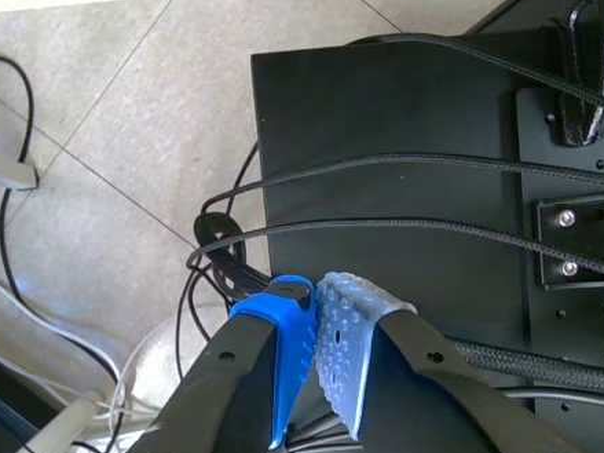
Input: Point (48, 397) to point (589, 51), how far in metres?
Output: 0.828 m
Input: From this vantage point, how far off is point (48, 397) in metres?
Output: 0.810 m
Input: Estimate the true distance between point (156, 278) and point (597, 298). Answer in metres.
Output: 0.633 m
Input: How far is point (289, 336) away from point (180, 207) in metres?
Output: 0.748 m
Input: Is point (597, 298) more than 0.45 m from where the picture was taken?
Output: nope
